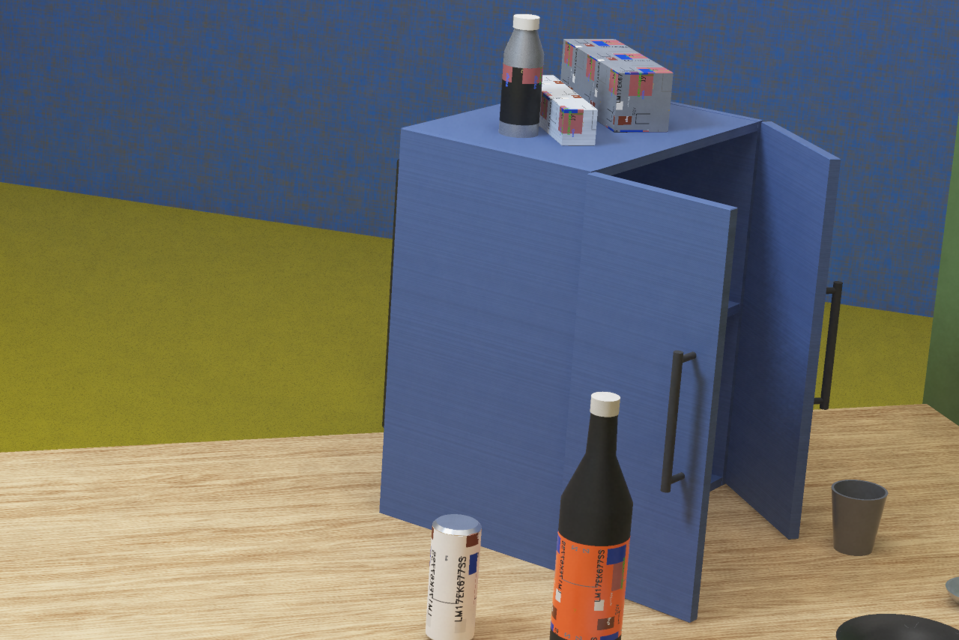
1. I want to know how far the box seen at <618, 84> is from the camera. A rough figure will do.
About 2.9m.
2. From the spot at <656, 486>, how far is the spot at <565, 160>? A rough figure will do.
About 0.4m.
3. is the camera less than 6m away from the cup seen at <856, 515>
True or false?
True.
4. If you measured from the camera, how much farther would the spot at <703, 180> be than the can seen at <453, 578>? A rough figure will do.
About 0.5m.
5. Q: distance between the can seen at <453, 578> and the box seen at <618, 84>? A rough figure will do.
About 0.6m.
6. What distance separates the spot at <656, 486> from the camera? A rough figure will do.
About 2.7m.
7. What's the z-distance of the spot at <527, 121> from the camera? A rough figure will do.
About 2.8m.
8. Could you estimate how far the spot at <565, 160> is from the camera? A rough figure will do.
About 2.8m.
